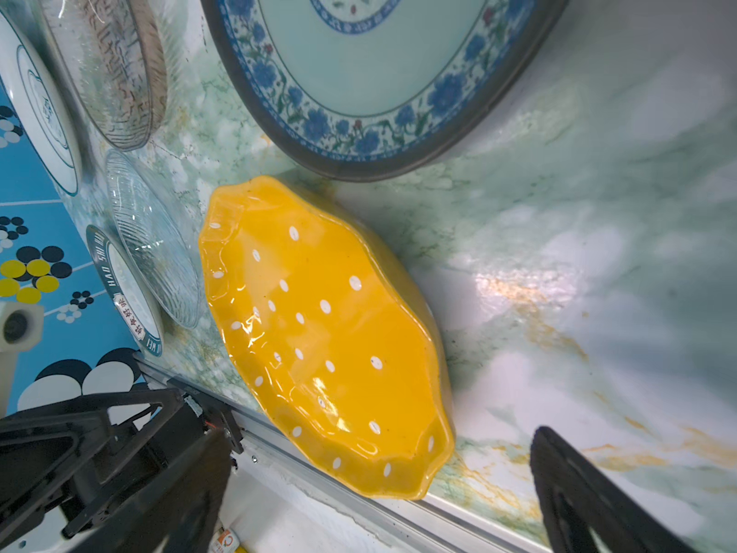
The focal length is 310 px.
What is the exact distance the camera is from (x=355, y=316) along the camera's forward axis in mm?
166

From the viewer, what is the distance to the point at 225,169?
0.204m

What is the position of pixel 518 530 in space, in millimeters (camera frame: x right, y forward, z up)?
(81, 168, -129)

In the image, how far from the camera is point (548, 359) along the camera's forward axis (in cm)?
11.9

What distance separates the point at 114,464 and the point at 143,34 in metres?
0.305

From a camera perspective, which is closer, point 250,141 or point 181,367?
point 250,141

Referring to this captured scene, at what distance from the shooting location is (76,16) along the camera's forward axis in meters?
0.246

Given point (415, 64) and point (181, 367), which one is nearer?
point (415, 64)

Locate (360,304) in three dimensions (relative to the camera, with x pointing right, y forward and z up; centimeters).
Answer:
(-0.3, 15.9, -1.3)

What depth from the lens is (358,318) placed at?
165 millimetres

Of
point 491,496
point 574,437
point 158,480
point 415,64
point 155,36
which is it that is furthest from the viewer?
point 155,36

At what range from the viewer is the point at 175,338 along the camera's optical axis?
42.6 centimetres

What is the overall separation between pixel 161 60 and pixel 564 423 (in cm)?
29.2

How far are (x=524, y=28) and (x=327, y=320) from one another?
0.490 ft

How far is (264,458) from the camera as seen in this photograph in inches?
15.03

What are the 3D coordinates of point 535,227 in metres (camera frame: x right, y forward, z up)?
(0.057, 0.104, 0.016)

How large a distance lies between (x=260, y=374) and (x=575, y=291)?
23.2cm

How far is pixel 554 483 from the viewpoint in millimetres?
83

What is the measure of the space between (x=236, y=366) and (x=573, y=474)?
242 mm

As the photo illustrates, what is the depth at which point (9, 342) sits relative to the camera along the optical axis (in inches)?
8.70

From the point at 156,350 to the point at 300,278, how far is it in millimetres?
380

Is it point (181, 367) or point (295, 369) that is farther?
point (181, 367)

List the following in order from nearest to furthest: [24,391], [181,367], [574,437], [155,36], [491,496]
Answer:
[574,437]
[491,496]
[155,36]
[181,367]
[24,391]
